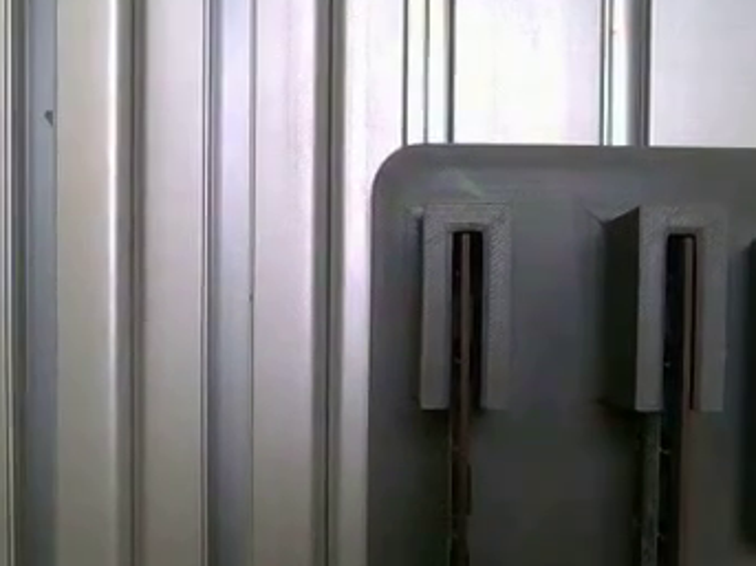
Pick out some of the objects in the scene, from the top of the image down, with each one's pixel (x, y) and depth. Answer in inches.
1. gray plastic holder: [439, 223]; 5.8 in
2. gray plastic holder: [638, 241]; 5.9 in

